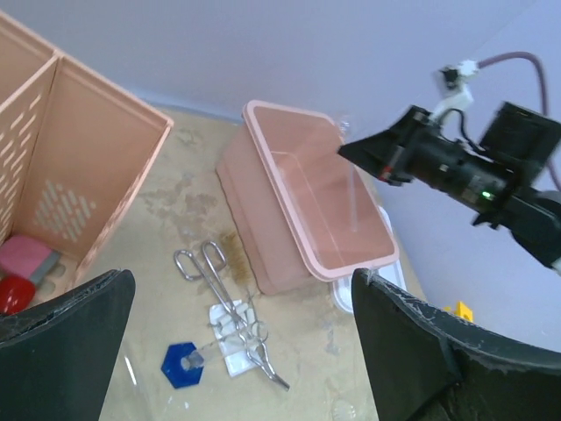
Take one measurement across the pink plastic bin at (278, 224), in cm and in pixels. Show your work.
Actual size ≈ 22.2 cm
Edges: (232, 213), (350, 172)
Size in the image = √((350 - 232)² + (213 - 172)²) = 125 px
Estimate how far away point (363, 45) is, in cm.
70.1
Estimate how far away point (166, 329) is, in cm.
47.4
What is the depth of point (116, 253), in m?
0.48
